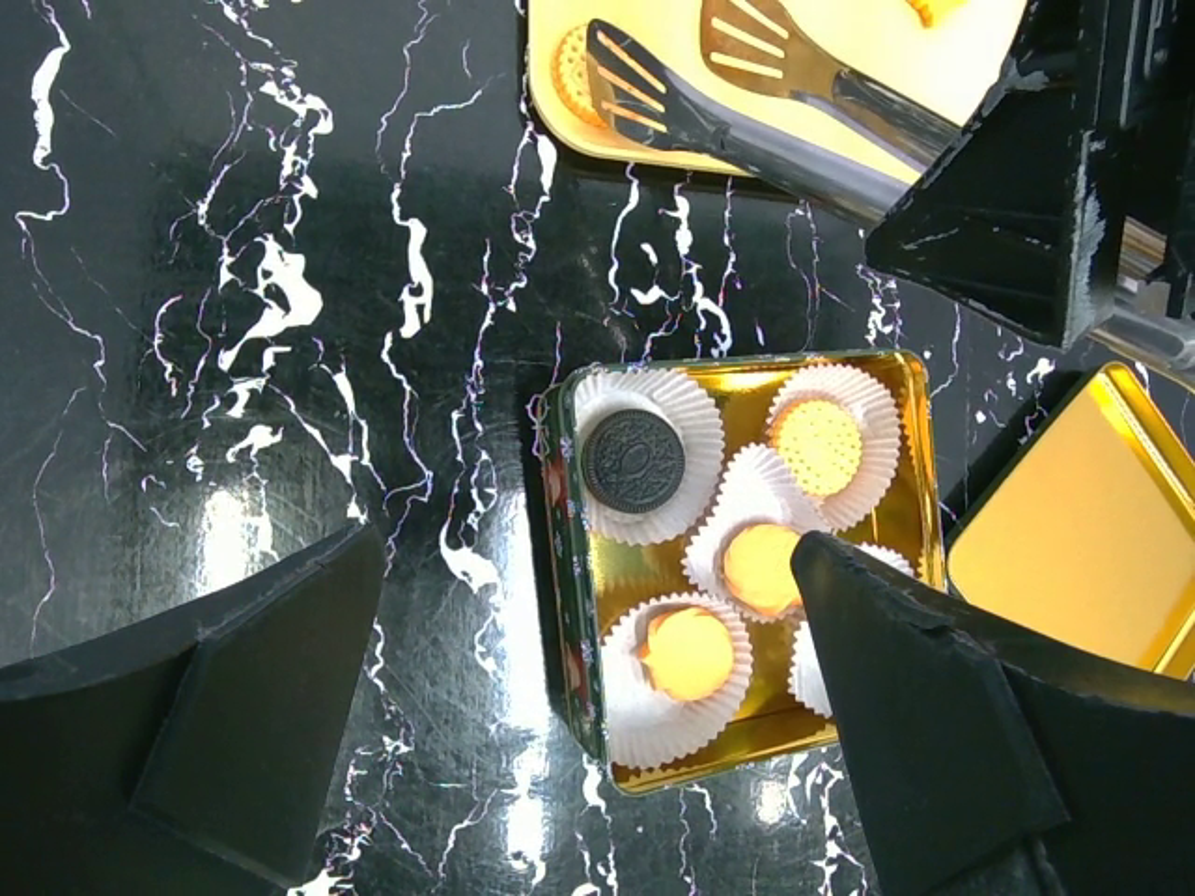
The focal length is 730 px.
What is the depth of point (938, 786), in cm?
9.2
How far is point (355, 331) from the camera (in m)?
0.308
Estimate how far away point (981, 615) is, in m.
0.100
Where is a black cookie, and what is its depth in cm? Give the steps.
Location: (632, 456)
Edge pixels: (632, 409), (632, 512)
Span in the image = 512 − 409 = 103 px
Actual span ≈ 4.5 cm
Depth = focal length × actual span ÷ span in the image = 730 × 4.5 ÷ 103 = 31.9 cm
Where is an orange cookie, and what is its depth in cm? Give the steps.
Location: (686, 654)
Edge pixels: (667, 613), (708, 694)
Span in the image = √((708 − 667)² + (694 − 613)²) = 91 px
Actual span ≈ 4.1 cm
Depth = focal length × actual span ÷ span in the image = 730 × 4.1 ÷ 91 = 32.9 cm
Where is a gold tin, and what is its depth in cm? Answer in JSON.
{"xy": [766, 717], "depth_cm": 33.0}
